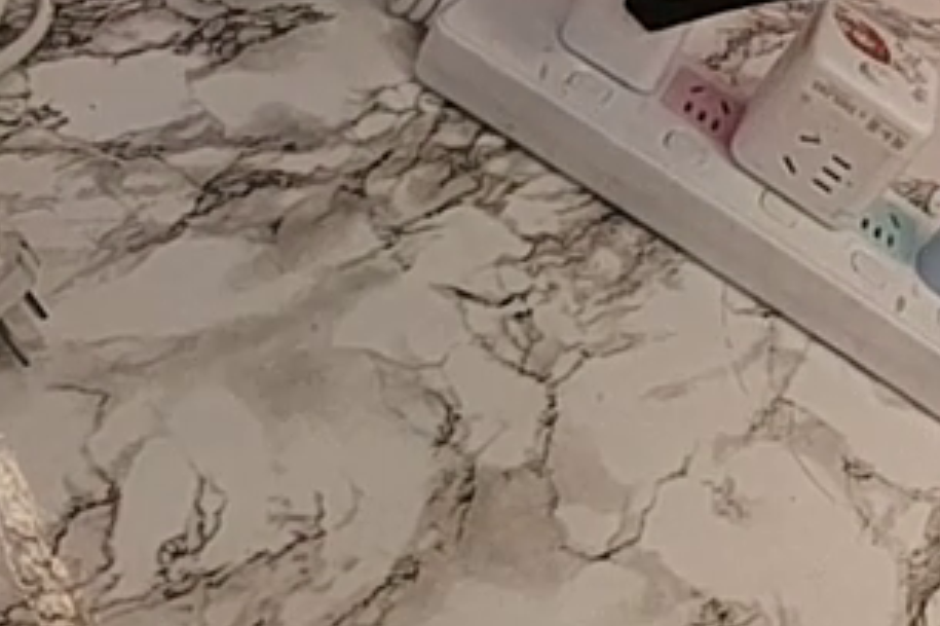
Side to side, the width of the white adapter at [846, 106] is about 6 centimeters.
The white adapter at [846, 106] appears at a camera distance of 36 centimeters.
